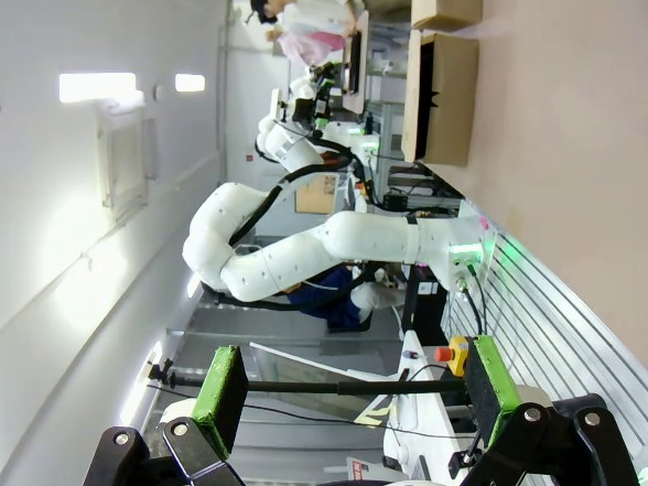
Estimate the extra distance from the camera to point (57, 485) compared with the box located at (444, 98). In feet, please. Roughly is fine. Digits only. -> 3
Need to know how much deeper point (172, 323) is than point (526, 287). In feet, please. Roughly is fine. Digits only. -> 11
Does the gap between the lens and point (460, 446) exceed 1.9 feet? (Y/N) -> Y
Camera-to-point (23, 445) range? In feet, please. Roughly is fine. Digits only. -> 5
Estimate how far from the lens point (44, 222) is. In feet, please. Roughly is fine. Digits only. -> 6
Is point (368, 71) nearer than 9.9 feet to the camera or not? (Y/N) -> Y
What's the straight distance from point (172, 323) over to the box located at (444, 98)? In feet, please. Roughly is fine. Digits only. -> 13
